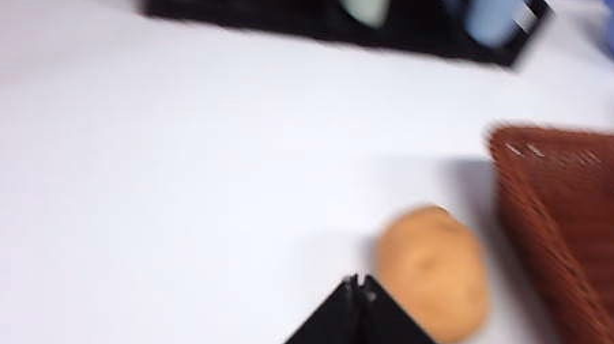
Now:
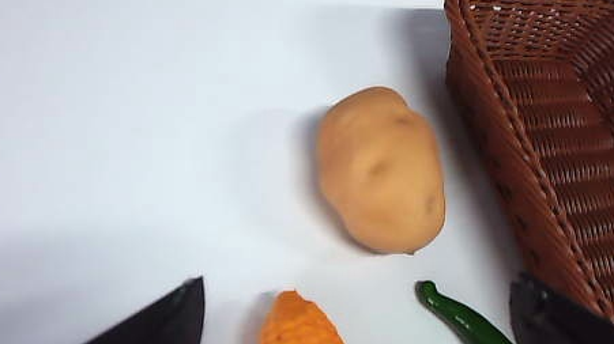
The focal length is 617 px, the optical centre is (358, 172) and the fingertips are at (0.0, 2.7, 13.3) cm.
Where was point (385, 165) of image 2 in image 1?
[432, 261]
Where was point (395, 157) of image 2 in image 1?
[440, 254]
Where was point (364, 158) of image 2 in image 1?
[413, 256]
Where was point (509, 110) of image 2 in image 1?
[552, 232]
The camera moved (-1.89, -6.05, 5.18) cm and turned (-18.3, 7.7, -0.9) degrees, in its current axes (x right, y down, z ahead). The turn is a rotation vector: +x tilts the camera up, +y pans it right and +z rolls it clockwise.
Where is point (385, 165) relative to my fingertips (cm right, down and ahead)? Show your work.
Same point in image 1: (432, 261)
Lens distortion: small
Corrected for the turn = (432, 261) rotated by (18.3, -7.7, 0.9) degrees = (348, 62)
Disparity in y = 62 - 165 = -103 px
Pixels from centre = 62 - 172 = -110 px
Depth = (focal length · move down - pixels from centre · move ahead) / disparity = (617 · (-6.05) - (-110) · 5.18) / (-103) = (-3732.85 - (-569.8)) / (-103) = -3163.05 / (-103) = 30.7 cm
Right of the camera = (x - centre x) · depth / focal length = (385 - 358) · 30.7 / 617 = 1.3 cm
Down from the camera = (y - centre y) · depth / focal length = (165 - 172) · 30.7 / 617 = -0.3 cm
From the fingertips = (right, down, depth) - fingertips = (1.3, -0.3, 30.7) - (0.0, 2.7, 13.3) = (1.3, -3.0, 17.4) cm
Between the fingers? no
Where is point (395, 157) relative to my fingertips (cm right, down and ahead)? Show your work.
Same point in image 1: (440, 254)
Lens distortion: small
Corrected for the turn = (440, 254) rotated by (18.3, -7.7, 0.9) degrees = (357, 56)
Disparity in y = 56 - 157 = -101 px
Pixels from centre = 56 - 172 = -116 px
Depth = (focal length · move down - pixels from centre · move ahead) / disparity = (617 · (-6.05) - (-116) · 5.18) / (-101) = (-3732.85 - (-600.88)) / (-101) = -3131.97 / (-101) = 31.0 cm
Right of the camera = (x - centre x) · depth / focal length = (395 - 358) · 31.0 / 617 = 1.9 cm
Down from the camera = (y - centre y) · depth / focal length = (157 - 172) · 31.0 / 617 = -0.8 cm
From the fingertips = (right, down, depth) - fingertips = (1.9, -0.8, 31.0) - (0.0, 2.7, 13.3) = (1.9, -3.5, 17.7) cm
Between the fingers? no
